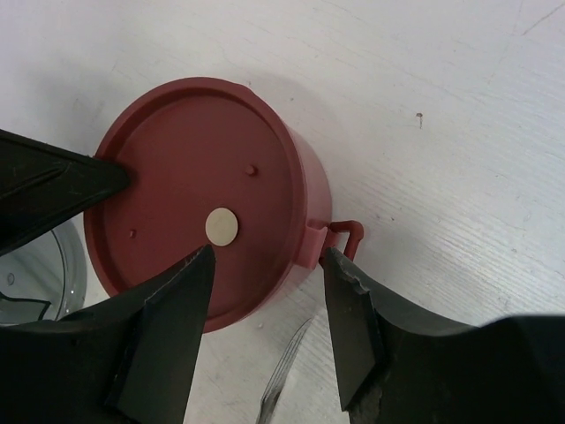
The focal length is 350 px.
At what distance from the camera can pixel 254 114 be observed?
0.19 m

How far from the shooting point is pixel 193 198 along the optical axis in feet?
0.66

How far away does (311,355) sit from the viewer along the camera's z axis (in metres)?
0.24

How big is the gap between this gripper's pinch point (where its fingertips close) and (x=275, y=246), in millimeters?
30

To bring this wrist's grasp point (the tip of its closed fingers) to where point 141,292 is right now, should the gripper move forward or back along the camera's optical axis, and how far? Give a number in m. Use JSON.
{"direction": "back", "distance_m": 0.056}

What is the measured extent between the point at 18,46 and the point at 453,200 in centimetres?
43.3

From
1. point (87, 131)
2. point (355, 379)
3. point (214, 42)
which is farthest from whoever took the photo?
point (87, 131)

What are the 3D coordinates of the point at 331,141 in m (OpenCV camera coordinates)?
(0.034, -0.052, 0.239)

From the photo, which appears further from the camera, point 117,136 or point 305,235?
point 117,136

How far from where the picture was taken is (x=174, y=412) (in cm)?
9.7

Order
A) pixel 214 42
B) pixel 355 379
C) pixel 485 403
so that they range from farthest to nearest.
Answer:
pixel 214 42 → pixel 355 379 → pixel 485 403

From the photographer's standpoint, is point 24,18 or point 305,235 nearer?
point 305,235

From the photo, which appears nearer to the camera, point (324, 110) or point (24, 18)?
point (324, 110)

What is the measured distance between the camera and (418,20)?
224mm

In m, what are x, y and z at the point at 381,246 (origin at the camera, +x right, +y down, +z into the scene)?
(0.064, 0.019, 0.225)

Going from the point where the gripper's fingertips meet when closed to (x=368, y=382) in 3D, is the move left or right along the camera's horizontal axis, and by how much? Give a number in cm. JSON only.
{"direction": "right", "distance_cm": 2.5}

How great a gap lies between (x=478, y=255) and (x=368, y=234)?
0.217 ft

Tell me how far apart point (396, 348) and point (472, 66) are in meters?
0.22

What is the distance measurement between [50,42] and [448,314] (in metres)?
0.42

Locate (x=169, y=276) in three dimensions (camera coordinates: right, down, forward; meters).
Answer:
(-0.035, 0.019, 0.108)

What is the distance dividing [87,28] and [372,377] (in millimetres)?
383

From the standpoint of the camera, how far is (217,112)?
0.20 m

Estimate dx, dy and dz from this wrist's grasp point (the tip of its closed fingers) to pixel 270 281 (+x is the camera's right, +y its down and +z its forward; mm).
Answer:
(0, 15, 23)

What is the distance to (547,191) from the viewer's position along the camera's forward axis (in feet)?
0.64

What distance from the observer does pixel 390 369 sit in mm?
61

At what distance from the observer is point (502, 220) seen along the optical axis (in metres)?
0.20

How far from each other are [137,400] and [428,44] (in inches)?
9.65
